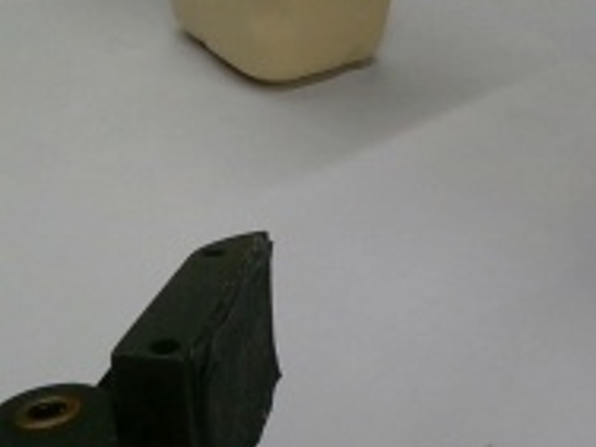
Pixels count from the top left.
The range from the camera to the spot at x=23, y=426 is 7.3 cm.
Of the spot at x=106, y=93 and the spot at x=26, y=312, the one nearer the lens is the spot at x=26, y=312.
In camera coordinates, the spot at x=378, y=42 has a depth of 34.4 cm.
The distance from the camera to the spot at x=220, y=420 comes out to 8.1 cm.
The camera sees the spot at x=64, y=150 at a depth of 26.6 cm.
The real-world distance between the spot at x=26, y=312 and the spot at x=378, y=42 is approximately 21.3 cm.
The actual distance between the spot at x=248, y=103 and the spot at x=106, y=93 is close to 5.6 cm.
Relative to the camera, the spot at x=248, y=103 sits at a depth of 30.5 cm.
